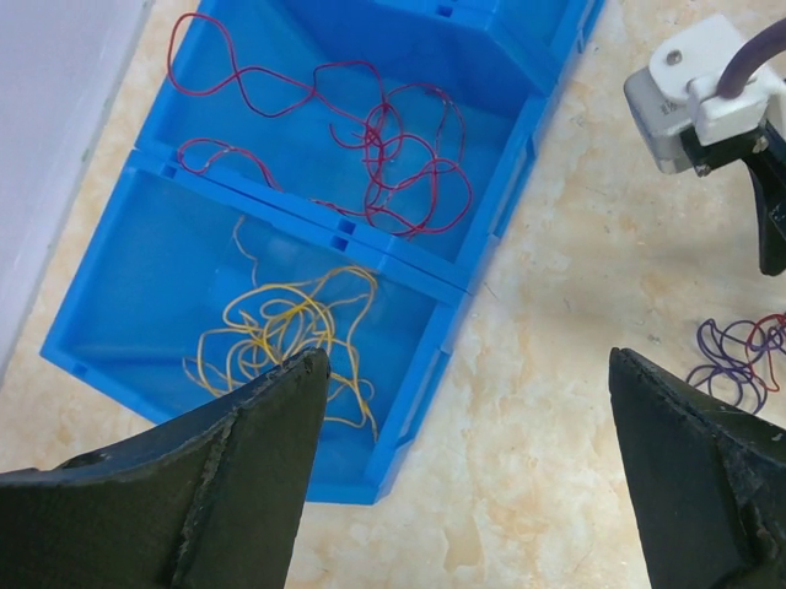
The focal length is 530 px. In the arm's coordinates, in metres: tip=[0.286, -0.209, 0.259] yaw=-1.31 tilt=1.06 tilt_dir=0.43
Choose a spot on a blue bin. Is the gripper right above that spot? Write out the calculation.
Blue bin: at (166, 269)
Going straight down, the gripper lands at: (566, 376)
Gap right in the picture ≈ -0.286 m
Gap up in the picture ≈ 0.079 m
Picture right, in the arm's axes = (cos(yaw), sin(yaw)) = (cos(-1.31), sin(-1.31)) = (0.258, -0.966)
Picture up, in the arm's axes = (-sin(yaw), cos(yaw)) = (0.966, 0.258)
Move = gap right × picture right + gap up × picture up = -0.286 × (0.258, -0.966) + 0.079 × (0.966, 0.258) = (0.003, 0.297) m
Target = tip + move = (0.286, -0.209) + (0.003, 0.297) = (0.289, 0.088) m
Distance to move = √(0.003² + 0.297²) = 0.297 m
Lined up (within 0.02 m)? 0.297 ≥ 0.02, so no
